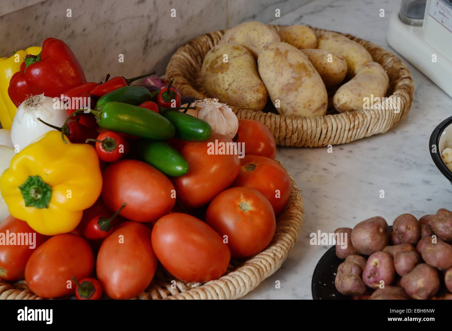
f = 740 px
[request] Measure the width of the tomato located at (190, 249) from the image.
[reply] Close to 5.7 centimeters.
[request] Based on this photo, what's the distance between the wicker basket with potatoes located at (296, 81) and the tomato located at (190, 249)?
[reply] I'd say 34.9 centimeters.
[request] Need the woven wicker basket located at (304, 125)'s length.
[reply] Maybe 31.9 centimeters.
[request] Which object, the tomato located at (190, 249) or the wicker basket with potatoes located at (296, 81), has more distance to the camera?
[reply] The wicker basket with potatoes is further.
[request] The green jalapeño pepper located at (133, 120) — how long is it?
[reply] 8.5 centimeters or so.
